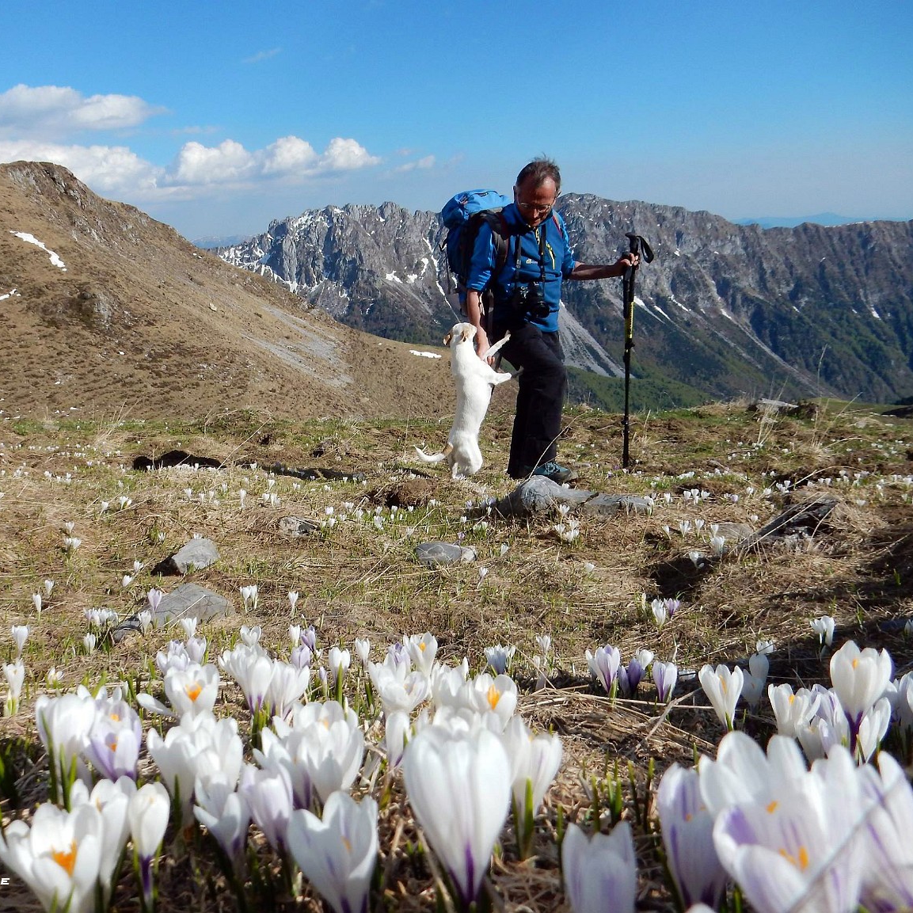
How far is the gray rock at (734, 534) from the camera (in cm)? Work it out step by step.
Edges: (715, 532), (753, 532)
Real size ≈ 31.6 cm
Size in the image = 753 - 715 = 38 px
Focal length ≈ 730 px
Depth = focal length · real size / size in the image = 730 · 31.6 / 38 = 607.1 cm
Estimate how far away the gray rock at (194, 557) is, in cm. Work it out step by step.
Edges: (174, 568), (214, 543)
Real size ≈ 36.5 cm
Size in the image = √((214 - 174)² + (568 - 543)²) = 47 px
Depth = focal length · real size / size in the image = 730 · 36.5 / 47 = 566.9 cm
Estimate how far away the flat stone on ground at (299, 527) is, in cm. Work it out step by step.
Edges: (278, 522), (319, 529)
Real size ≈ 38.3 cm
Size in the image = √((319 - 278)² + (529 - 522)²) = 42 px
Depth = focal length · real size / size in the image = 730 · 38.3 / 42 = 665.7 cm
